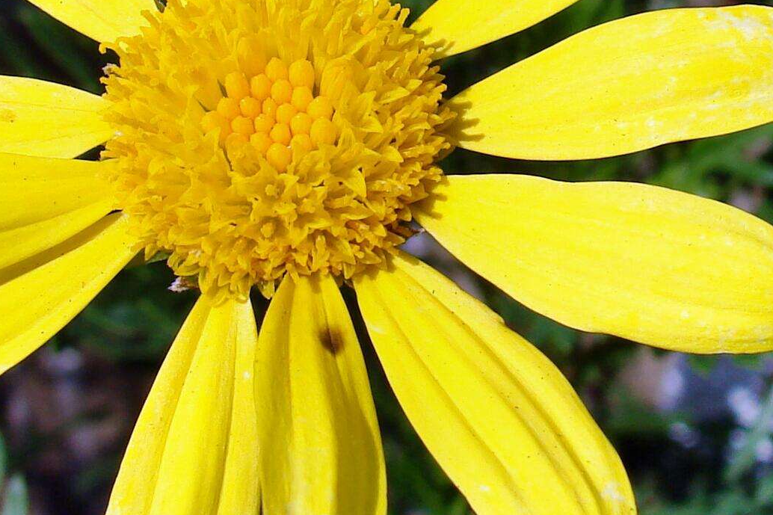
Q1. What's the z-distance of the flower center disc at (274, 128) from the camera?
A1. 10.5 cm

